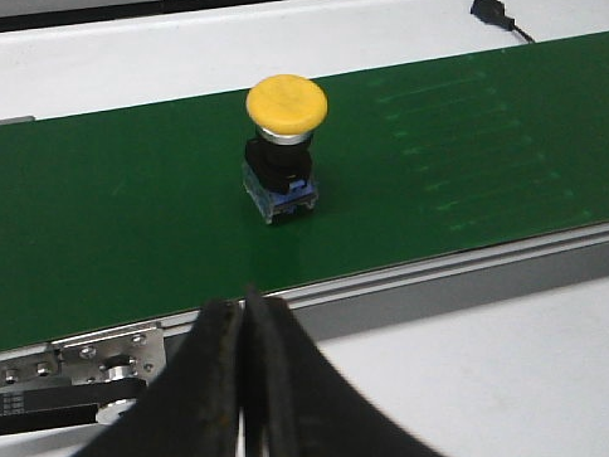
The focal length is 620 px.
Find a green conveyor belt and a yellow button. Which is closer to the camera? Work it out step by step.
Green conveyor belt: pixel (44, 231), depth ≈ 33.4 cm
Yellow button: pixel (287, 105), depth ≈ 28.2 cm
Comparison: 28.2 < 33.4
Closer: yellow button
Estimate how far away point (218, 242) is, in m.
0.331
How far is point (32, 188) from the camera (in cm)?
35.1
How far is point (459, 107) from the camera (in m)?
0.398
